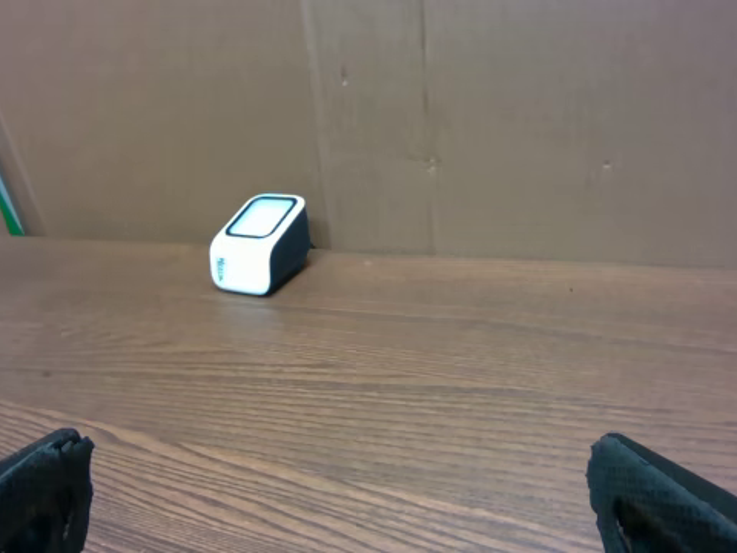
Looking at this photo, is pixel (208,180) or pixel (458,357) farther from where the picture was taken?
pixel (208,180)

Next, the distance between pixel (688,523) and pixel (330,258). In cm, please. A rough figure will do.
61 centimeters

how much behind pixel (703,22) is pixel (458,82)
In cm, please. A rough figure will do.
9 centimeters

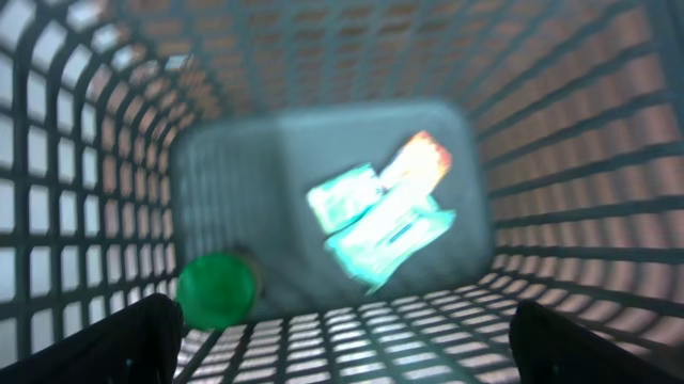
Looking at this photo, is pixel (653,223) or pixel (540,241) farther from where the picture was taken?
pixel (540,241)

Next, the distance between pixel (313,281) and pixel (540,241). In cm, please. A rough figure will do.
24 centimeters

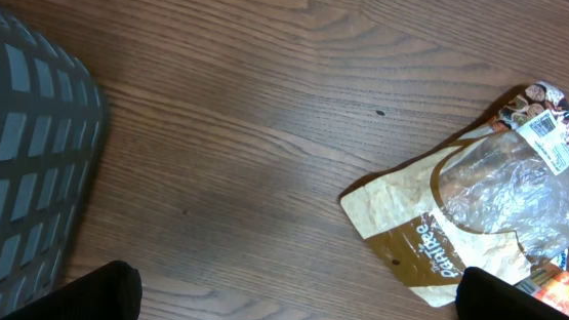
Looking at this photo, is pixel (98,300) or pixel (298,172) farther from where the picture was taken?
pixel (298,172)

Next, the distance between pixel (43,101) and pixel (357,16). In cm, please. A rough figure will do.
26 centimeters

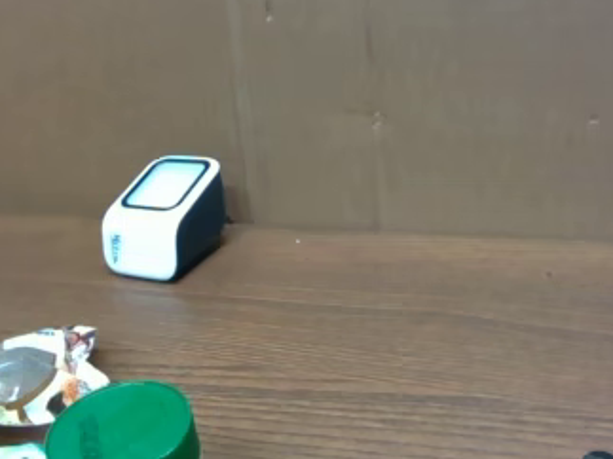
Next, the distance between pixel (240,120) and pixel (357,67). In cm, please. A rough figure will do.
14 centimeters

